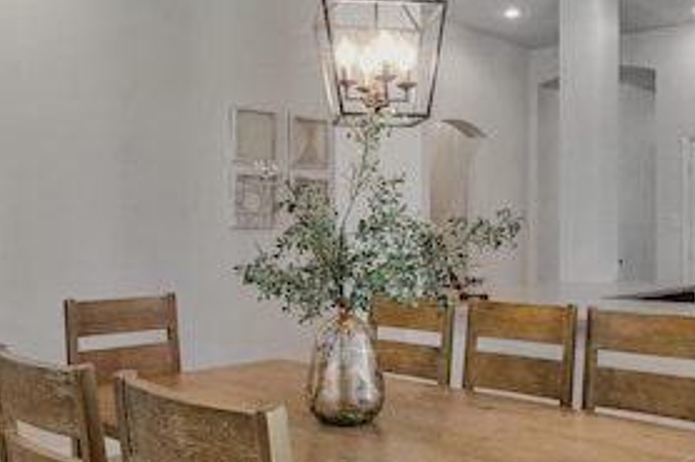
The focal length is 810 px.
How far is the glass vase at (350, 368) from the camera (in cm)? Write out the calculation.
Endpoints: (345, 309), (345, 427)
True span ≈ 27.5 cm
Apparent span = 427 - 309 = 118 px
Depth = focal length * true span / apparent span = 810 * 27.5 / 118 = 188.8 cm
